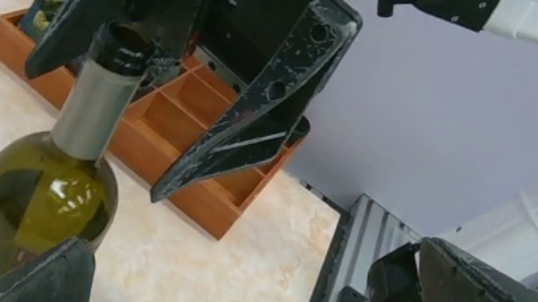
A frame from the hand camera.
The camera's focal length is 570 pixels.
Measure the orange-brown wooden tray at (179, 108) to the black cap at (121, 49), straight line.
approximately 434 mm

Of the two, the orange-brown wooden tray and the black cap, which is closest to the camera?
the black cap

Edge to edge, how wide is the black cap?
approximately 25 mm

